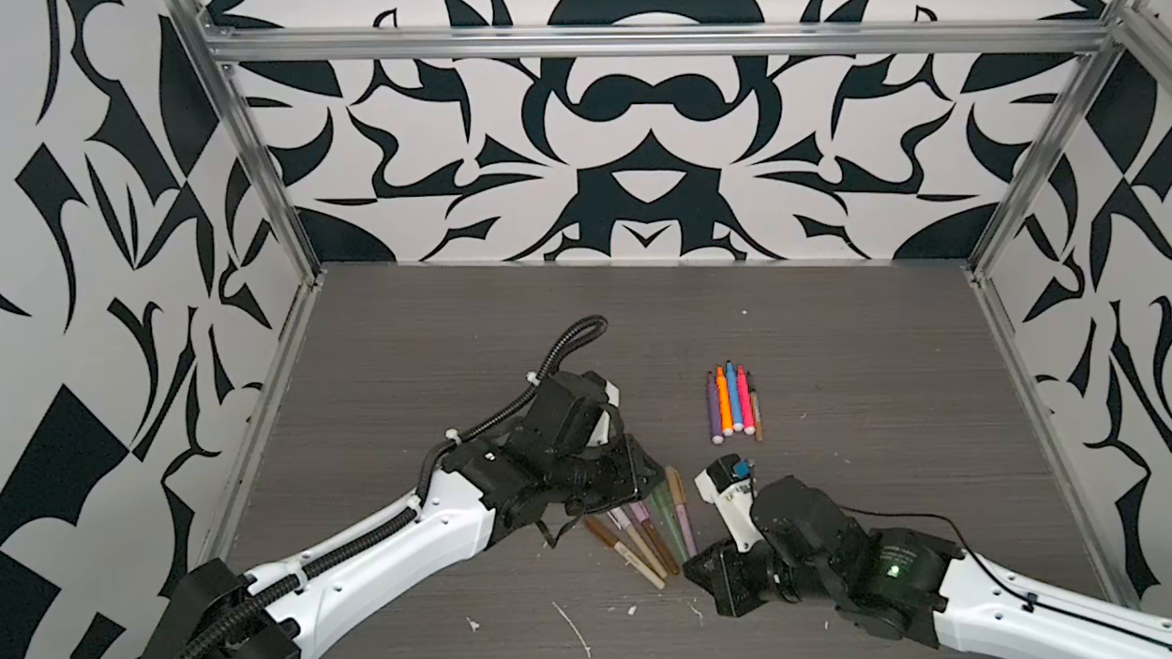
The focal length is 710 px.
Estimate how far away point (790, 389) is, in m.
1.070
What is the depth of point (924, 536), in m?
0.580
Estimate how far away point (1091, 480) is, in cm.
101.4
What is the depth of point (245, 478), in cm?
103.5
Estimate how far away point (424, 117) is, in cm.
104.9
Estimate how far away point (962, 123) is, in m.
1.072
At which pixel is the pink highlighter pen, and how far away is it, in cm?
(747, 426), 101.8 cm
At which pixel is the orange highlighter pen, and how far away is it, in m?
(725, 411), 1.029 m
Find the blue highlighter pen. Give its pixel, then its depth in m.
(737, 421), 1.019 m
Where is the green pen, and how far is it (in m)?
(762, 386), 1.072 m
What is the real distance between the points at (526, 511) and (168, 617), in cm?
26.1
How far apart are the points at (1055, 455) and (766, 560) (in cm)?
63.6
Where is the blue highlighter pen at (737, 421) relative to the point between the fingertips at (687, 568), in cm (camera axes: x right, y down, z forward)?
9.6, -13.2, 24.5
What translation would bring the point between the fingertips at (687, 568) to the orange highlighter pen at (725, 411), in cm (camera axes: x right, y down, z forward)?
8.0, -14.4, 25.5
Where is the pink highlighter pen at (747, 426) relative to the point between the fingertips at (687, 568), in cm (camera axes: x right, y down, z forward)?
11.0, -12.5, 24.4
